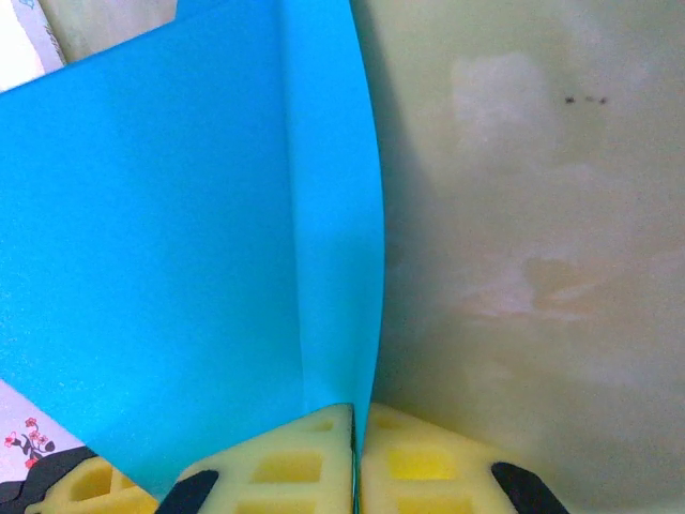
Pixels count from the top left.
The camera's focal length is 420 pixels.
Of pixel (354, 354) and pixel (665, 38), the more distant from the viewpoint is pixel (354, 354).
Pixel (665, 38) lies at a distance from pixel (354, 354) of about 6.5 cm.
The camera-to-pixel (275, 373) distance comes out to 9.0 cm.
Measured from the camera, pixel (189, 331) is 8.5 cm away.
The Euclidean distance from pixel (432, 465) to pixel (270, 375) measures 3.8 cm.
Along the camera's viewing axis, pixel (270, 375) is 9.0 cm out.
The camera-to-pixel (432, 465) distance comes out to 7.2 cm.
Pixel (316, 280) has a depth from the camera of 8.1 cm.
